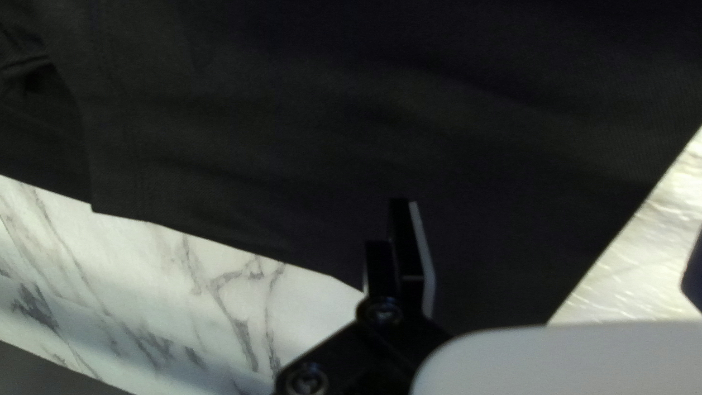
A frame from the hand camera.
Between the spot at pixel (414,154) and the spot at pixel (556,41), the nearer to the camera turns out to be the spot at pixel (556,41).
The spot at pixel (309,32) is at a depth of 167 mm.
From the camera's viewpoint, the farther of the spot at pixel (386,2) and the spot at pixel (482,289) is the spot at pixel (482,289).
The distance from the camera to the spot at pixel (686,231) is 185 mm.
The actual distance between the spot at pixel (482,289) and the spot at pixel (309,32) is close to 139 mm.
